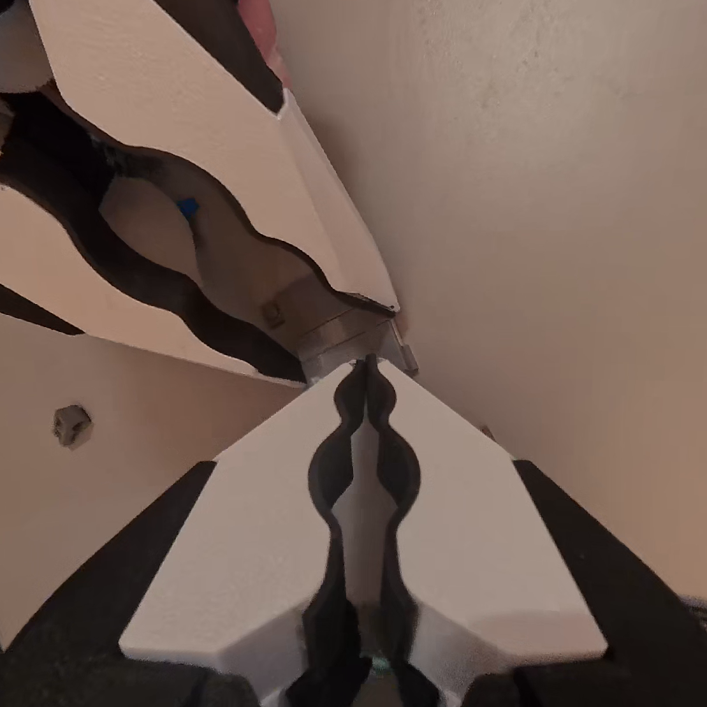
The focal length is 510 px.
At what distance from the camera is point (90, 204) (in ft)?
0.42

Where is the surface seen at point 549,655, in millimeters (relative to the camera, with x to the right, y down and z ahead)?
(24, 38, 59)

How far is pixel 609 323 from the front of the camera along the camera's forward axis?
0.14 m

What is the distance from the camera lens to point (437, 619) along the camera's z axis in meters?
0.06

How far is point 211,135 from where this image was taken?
0.11 metres

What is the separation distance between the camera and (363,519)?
16.4 cm

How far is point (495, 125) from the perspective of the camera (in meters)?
0.15

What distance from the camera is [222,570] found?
71 mm

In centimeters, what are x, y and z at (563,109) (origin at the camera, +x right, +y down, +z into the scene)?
(5.7, -6.4, 14.8)

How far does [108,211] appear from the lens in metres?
0.15

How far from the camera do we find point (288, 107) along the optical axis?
0.11 meters
